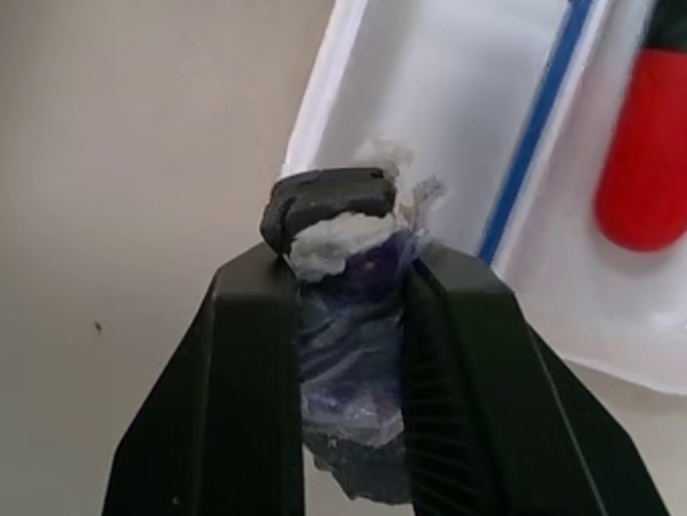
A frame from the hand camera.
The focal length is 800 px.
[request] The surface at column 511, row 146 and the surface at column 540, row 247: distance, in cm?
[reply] Around 2.0 centimeters, point to point.
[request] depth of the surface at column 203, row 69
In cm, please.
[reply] The surface at column 203, row 69 sits about 14.9 centimeters away.
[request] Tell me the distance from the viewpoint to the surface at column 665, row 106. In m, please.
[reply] The camera is 0.140 meters from the surface at column 665, row 106.
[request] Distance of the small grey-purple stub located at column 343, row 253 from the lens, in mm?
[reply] About 89 millimeters from the camera.
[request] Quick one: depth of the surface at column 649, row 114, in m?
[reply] Looks like 0.142 meters.
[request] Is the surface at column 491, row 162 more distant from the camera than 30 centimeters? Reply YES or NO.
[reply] NO
